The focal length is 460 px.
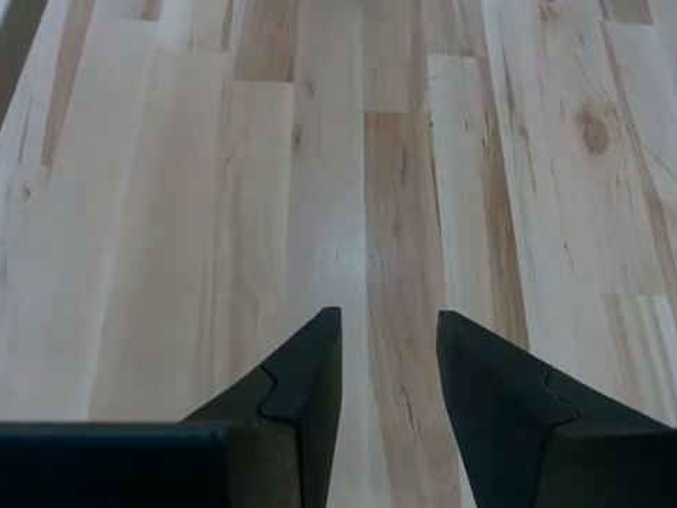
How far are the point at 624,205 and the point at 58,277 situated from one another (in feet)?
1.078

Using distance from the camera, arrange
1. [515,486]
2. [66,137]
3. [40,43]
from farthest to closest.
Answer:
[40,43] > [66,137] > [515,486]

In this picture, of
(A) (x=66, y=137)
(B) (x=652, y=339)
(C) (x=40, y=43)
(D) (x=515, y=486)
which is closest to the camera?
(D) (x=515, y=486)

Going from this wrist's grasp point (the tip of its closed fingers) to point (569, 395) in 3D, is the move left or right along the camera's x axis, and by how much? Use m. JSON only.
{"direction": "right", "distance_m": 0.021}

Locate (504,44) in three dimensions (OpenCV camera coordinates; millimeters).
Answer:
(116, -147, 317)

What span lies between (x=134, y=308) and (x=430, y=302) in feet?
0.512

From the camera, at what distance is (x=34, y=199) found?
0.834 ft

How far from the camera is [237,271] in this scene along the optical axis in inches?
9.74

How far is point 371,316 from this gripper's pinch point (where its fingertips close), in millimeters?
135

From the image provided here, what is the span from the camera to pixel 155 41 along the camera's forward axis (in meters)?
0.298

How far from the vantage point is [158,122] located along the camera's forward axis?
0.909ft

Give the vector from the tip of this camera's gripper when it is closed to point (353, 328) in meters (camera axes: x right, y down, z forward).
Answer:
(-0.005, 0.019, 0.132)

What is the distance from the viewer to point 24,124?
0.270 meters

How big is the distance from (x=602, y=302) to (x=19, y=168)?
34.0cm

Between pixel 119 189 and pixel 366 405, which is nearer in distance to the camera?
pixel 366 405

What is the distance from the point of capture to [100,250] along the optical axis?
0.247 meters

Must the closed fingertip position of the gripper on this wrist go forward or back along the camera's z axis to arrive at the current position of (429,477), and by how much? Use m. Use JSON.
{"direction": "forward", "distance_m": 0.108}

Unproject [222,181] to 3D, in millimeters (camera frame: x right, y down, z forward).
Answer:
(-67, -42, 266)

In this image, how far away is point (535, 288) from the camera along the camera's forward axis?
0.837ft

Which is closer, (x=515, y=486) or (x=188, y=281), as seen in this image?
(x=515, y=486)

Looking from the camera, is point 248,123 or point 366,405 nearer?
point 366,405

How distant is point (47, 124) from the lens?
271mm

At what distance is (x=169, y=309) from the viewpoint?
238mm

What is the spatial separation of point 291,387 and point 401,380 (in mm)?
174

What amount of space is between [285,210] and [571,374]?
0.180m

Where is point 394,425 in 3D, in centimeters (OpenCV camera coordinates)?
(2.8, 8.5, 22.5)

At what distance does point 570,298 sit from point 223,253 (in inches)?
7.70
